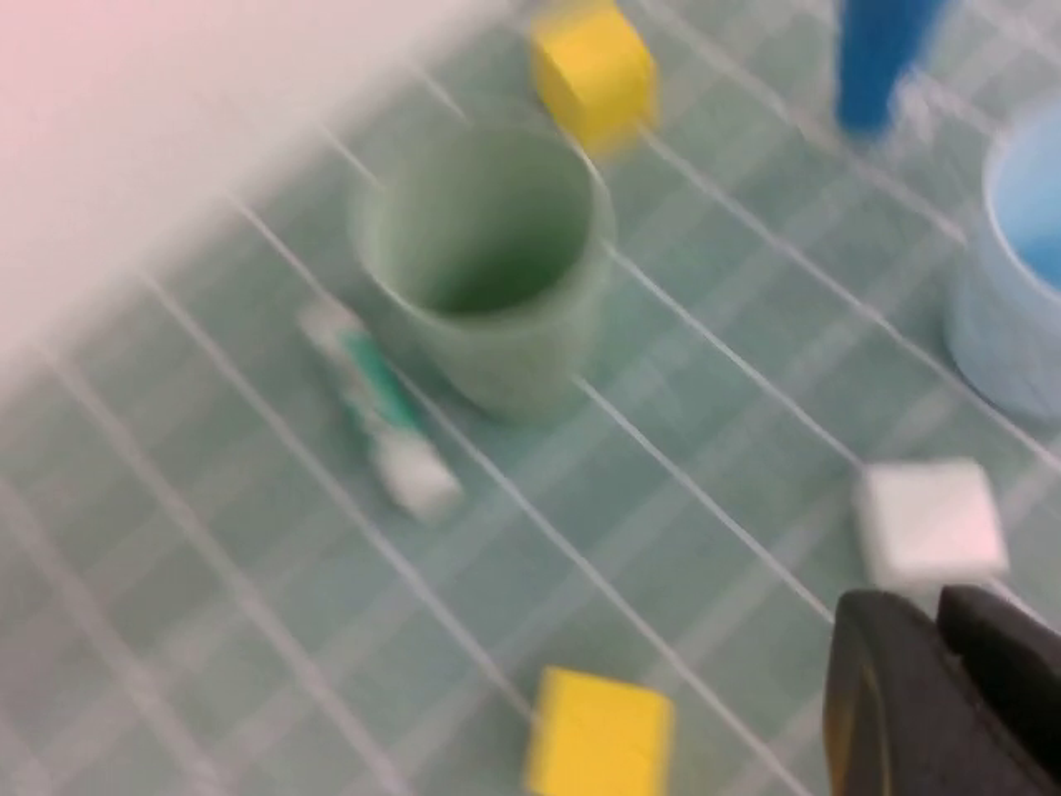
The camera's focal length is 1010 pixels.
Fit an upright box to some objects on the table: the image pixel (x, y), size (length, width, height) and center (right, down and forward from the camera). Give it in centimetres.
white and green marker: [410, 468], [10.9, 2.3, 2.0], [-6.0, 0.1, 38.9] cm
green cup: [493, 242], [7.7, 7.5, 9.4], [-0.8, -3.6, 36.0] cm

